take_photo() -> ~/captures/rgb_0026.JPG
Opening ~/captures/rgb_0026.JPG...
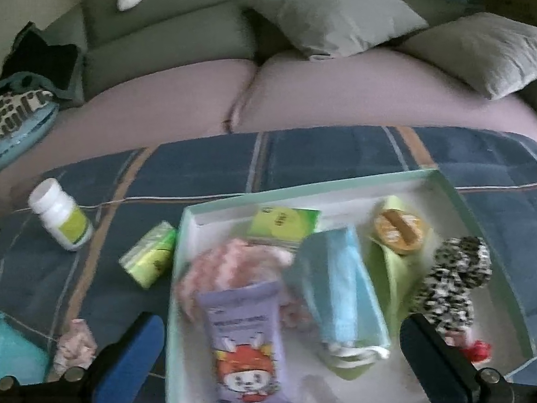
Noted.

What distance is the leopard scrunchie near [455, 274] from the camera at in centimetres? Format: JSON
{"result_cm": 19.9}
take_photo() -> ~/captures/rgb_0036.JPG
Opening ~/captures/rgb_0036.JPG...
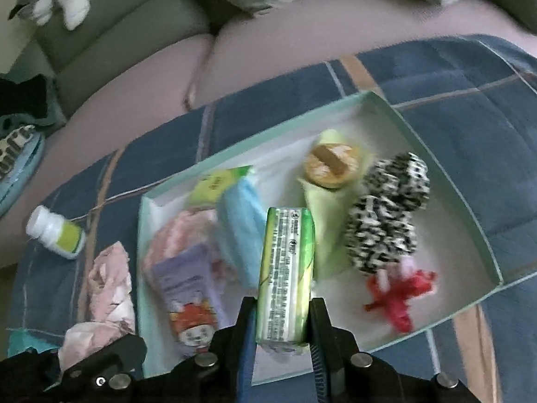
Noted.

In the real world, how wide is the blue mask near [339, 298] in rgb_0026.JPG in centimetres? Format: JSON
{"result_cm": 4.8}
